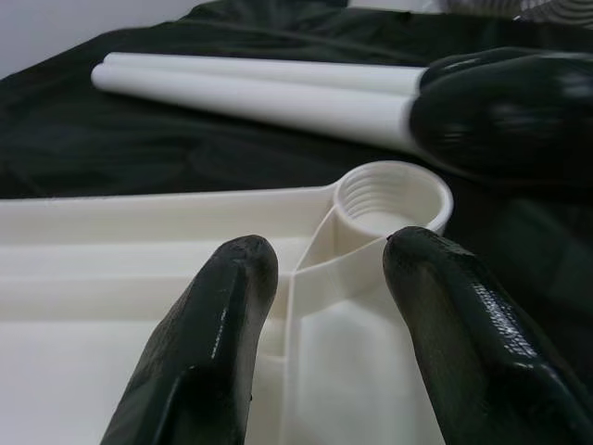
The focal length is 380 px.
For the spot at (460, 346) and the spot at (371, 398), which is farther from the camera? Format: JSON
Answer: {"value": "spot at (371, 398)"}
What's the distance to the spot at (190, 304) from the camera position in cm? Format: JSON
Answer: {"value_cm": 6.6}
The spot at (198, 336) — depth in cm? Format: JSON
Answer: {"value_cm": 6.0}
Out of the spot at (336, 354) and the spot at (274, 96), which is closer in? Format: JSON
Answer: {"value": "spot at (336, 354)"}
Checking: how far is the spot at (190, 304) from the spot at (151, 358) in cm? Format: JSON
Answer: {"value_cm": 1.0}
